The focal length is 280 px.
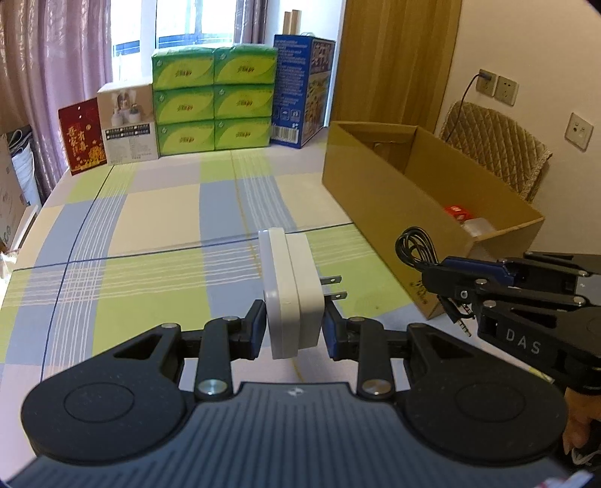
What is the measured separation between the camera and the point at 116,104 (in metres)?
0.451

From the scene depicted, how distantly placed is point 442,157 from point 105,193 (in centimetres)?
65.9

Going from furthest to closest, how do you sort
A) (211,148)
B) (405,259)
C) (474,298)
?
(211,148) > (405,259) > (474,298)

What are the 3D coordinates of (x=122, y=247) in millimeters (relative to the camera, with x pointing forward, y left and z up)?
(355, 252, -11)

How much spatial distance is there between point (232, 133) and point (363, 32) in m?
0.498

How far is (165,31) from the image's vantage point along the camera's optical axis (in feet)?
6.758

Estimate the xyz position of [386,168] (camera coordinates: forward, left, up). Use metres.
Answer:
(0.336, -0.116, 0.091)

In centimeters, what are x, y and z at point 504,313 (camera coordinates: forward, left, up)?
(9.8, -9.4, -3.3)

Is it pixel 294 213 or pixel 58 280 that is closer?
pixel 58 280

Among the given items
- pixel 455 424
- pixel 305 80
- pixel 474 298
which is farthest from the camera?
pixel 305 80

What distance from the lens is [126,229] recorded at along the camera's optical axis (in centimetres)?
38.3

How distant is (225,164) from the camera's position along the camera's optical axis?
0.568 metres

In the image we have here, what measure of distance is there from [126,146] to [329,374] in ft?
1.957

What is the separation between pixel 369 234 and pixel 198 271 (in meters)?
0.248

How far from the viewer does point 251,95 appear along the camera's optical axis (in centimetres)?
55.0

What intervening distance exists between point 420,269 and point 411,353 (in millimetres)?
111

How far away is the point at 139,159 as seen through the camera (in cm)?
55.2

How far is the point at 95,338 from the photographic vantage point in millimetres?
242

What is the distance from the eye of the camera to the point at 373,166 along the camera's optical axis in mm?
360

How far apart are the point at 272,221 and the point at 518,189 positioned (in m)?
0.738

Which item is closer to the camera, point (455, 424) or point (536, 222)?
point (455, 424)

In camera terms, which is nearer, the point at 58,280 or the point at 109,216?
the point at 58,280

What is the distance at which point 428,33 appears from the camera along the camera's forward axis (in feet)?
2.255
